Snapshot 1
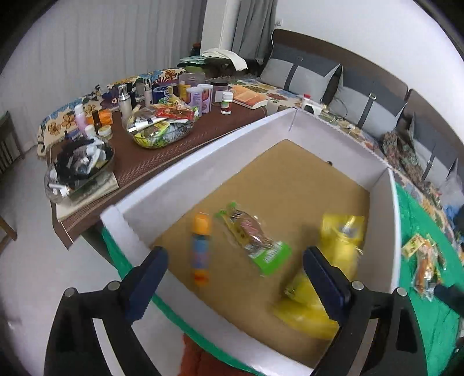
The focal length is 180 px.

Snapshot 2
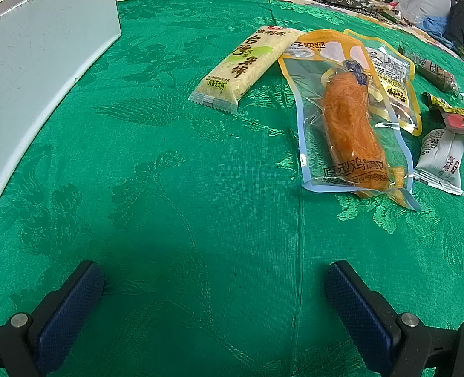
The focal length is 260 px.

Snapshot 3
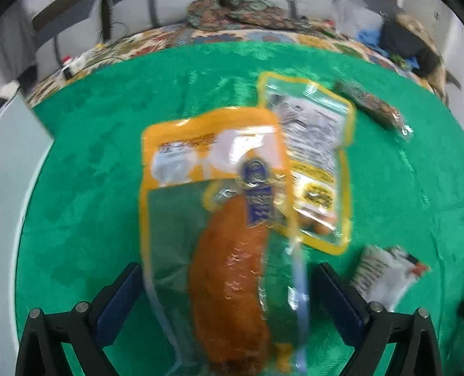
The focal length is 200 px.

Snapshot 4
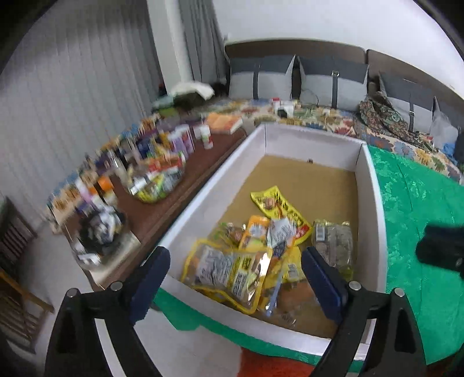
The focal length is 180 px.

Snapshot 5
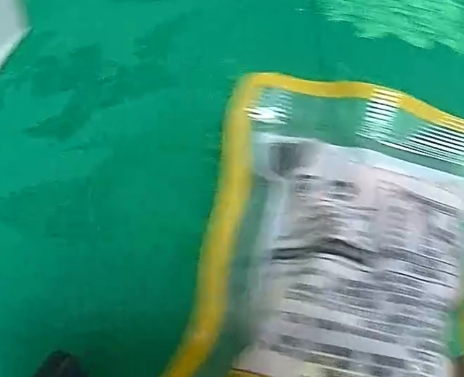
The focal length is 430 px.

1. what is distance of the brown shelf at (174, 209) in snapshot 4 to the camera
around 56.5 centimetres
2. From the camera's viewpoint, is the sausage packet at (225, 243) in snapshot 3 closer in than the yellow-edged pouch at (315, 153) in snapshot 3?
yep
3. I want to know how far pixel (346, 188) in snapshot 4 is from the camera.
around 40.1 centimetres
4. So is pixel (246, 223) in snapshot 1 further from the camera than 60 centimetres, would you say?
nope
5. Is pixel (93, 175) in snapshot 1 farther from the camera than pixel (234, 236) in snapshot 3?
yep
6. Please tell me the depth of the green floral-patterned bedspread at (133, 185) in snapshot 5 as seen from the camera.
around 15.4 centimetres
